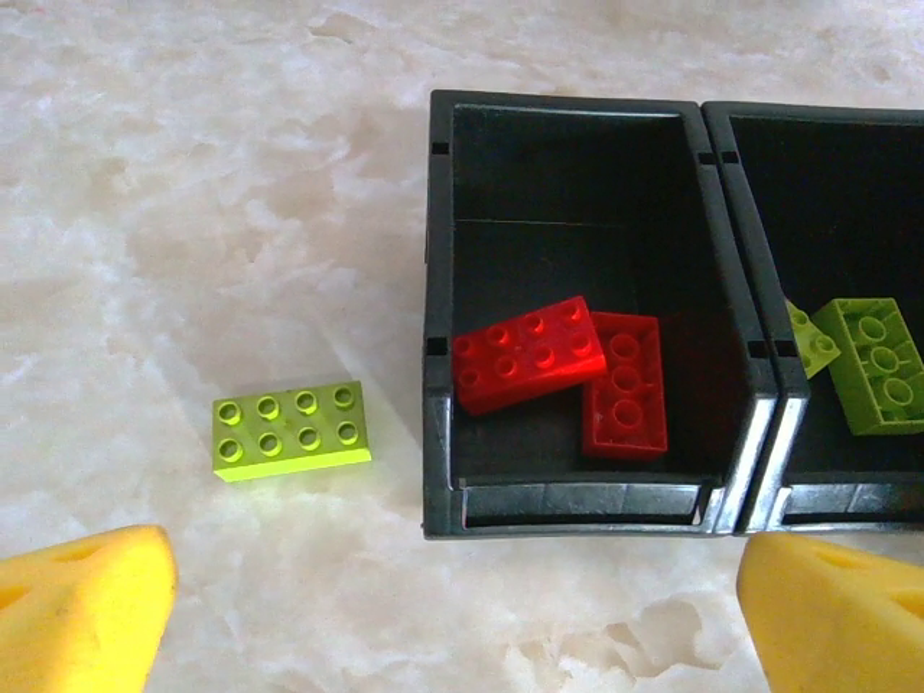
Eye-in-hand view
[INFO] fingers to the lime green studded plastic brick at <819, 350> forward along the tool axis (millimeters): 167
[INFO] the black bin at <563, 198> left or right of hand: right
[INFO] forward reach from the gripper tips to the black bin at <563, 198> (millimeters): 233
